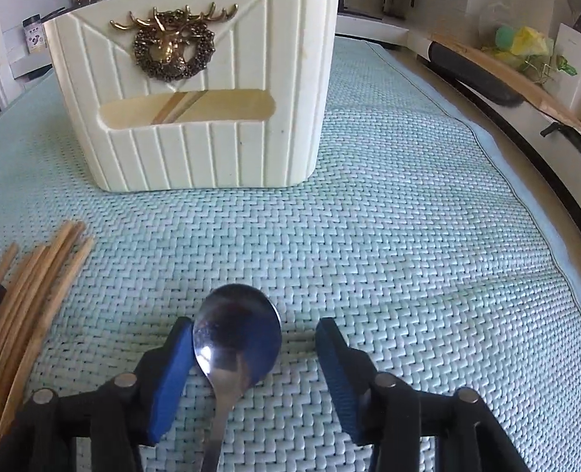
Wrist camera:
Q: Using depth, how far is the spot at [105, 389] from the spot at [423, 236]? I need it in cm. Roughly is fine.
A: Around 18 cm, point to point.
Q: How far back from the lens is the spot at [315, 447]? I need it in cm. Roughly is fine.
A: That's 9 cm.
Q: Depth of the spot at [78, 89] from the viewer? I need it in cm. Roughly is fine.
A: Around 11 cm.
Q: Find the distance between the spot at [423, 236] and the camera. I need it in cm. Roughly is fine.
A: I'd estimate 17 cm.
Q: Work out whether the spot at [171, 91] or the spot at [290, 178] is the more distant one.
A: My answer is the spot at [290, 178].
Q: Is the spot at [341, 196] set back farther from the camera than the spot at [105, 389]? Return a boolean.
A: True
